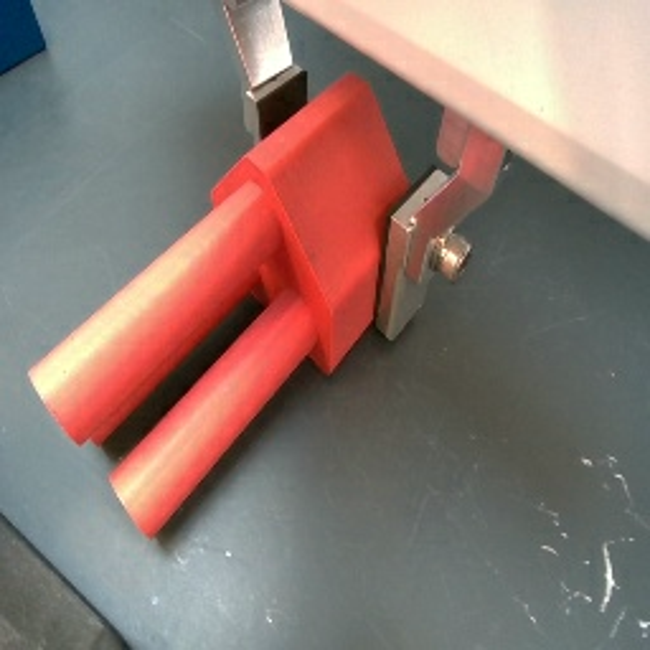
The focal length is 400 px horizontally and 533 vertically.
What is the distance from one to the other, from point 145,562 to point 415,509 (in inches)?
2.90

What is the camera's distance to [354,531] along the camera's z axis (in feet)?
0.358

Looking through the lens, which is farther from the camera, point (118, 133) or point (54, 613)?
point (118, 133)

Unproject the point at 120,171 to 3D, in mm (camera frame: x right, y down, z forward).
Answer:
(-84, -49, 167)

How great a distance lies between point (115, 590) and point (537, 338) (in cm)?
14.6

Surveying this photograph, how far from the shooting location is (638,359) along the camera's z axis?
0.467 ft

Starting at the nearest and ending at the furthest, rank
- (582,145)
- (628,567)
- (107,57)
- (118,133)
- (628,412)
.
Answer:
1. (582,145)
2. (628,567)
3. (628,412)
4. (118,133)
5. (107,57)

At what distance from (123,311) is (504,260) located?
0.139 meters

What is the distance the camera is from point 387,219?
0.376 feet

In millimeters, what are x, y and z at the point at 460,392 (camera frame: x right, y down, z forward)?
(47, 17, 131)

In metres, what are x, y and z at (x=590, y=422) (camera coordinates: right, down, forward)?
(0.090, 0.024, 0.129)

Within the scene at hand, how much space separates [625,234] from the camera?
0.171 metres

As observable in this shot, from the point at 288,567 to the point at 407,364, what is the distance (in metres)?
0.062

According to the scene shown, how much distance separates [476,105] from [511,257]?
105 millimetres

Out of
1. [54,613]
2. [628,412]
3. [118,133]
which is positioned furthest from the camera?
[118,133]

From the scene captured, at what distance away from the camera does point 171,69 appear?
20.3 centimetres

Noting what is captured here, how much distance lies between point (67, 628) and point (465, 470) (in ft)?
0.352

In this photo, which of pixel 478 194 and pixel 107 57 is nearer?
pixel 478 194

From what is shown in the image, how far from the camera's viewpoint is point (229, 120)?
0.188 m

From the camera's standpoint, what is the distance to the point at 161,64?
8.09 inches

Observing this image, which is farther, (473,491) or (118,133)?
(118,133)

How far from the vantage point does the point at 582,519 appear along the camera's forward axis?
115 mm

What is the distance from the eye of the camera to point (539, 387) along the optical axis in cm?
13.4
